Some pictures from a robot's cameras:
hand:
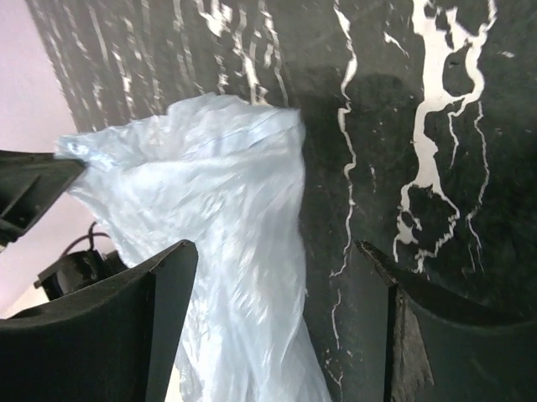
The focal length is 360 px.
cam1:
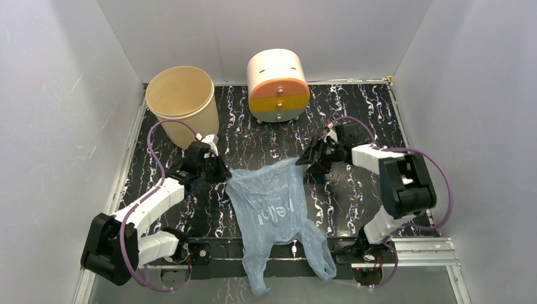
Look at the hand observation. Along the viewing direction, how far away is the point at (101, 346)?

It's about 0.075 m away.

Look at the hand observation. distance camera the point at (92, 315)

0.075 m.

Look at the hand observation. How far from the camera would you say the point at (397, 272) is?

Estimated at 0.103 m.

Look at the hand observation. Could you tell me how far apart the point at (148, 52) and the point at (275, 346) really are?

Roughly 0.231 m.

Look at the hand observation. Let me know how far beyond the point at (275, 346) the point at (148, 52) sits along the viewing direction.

Estimated 0.082 m.

